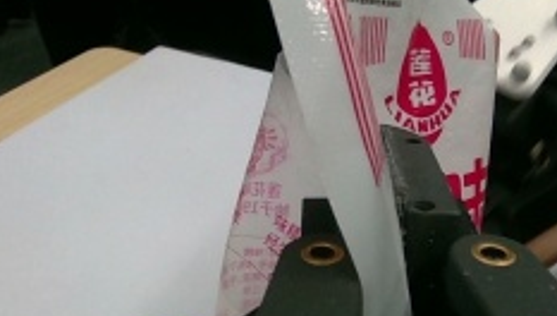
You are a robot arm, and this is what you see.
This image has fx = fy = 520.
(1) Could you figure out which of point (x=519, y=37) and point (x=254, y=118) is farther away? Tell me briefly.
Solution: Point (x=254, y=118) is farther.
(2) Let me know the depth of point (x=498, y=27). Give it in metres. Tell me briefly.
Solution: Around 0.197 m.
(3) Which one's nearer, point (x=424, y=149) or point (x=135, y=125)? Tell me briefly.
Solution: Point (x=424, y=149) sits closer.
(4) Give me the range from the camera to point (x=209, y=312). Give it in metres. Tell me briefly.
Solution: Somewhere near 0.355 m.
(5) What's the camera's distance to point (x=424, y=266)? Give it in metres. Tell me briefly.
Solution: About 0.081 m from the camera.
